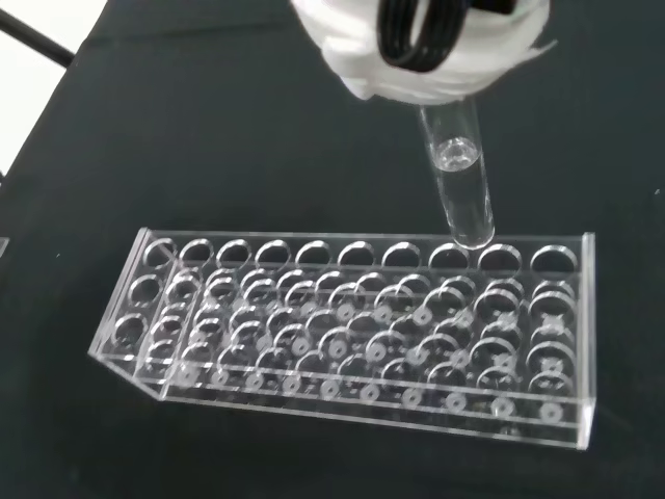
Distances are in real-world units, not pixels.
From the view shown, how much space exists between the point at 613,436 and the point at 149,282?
256mm

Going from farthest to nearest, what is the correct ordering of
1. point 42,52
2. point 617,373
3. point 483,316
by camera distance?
point 42,52, point 483,316, point 617,373

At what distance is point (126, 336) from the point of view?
34.3 centimetres

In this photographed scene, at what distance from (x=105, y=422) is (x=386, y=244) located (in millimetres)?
213

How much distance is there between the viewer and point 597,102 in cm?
42.2

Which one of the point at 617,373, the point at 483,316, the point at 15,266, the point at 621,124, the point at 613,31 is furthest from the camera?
the point at 15,266

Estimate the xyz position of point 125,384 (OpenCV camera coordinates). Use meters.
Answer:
(-0.134, 0.086, 0.408)

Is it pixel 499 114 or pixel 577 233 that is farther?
pixel 499 114

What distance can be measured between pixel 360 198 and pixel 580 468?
0.215 metres

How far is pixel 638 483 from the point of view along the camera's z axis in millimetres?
300

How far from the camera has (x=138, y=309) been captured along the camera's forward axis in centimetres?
35.0

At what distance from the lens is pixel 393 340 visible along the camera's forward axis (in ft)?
1.198

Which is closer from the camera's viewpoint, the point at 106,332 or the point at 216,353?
the point at 106,332

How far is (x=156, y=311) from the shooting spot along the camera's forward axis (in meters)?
0.350

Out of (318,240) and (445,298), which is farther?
(445,298)

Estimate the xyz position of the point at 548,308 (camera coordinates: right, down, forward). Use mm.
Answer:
(116, 32, 348)

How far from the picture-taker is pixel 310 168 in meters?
0.462

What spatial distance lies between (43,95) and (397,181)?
381 millimetres

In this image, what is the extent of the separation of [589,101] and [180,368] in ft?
1.043

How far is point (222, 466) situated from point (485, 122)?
0.921ft

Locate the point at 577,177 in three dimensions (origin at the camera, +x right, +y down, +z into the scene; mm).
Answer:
(150, -45, 397)

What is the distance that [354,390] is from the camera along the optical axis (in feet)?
1.178

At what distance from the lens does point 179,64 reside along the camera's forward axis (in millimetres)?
573
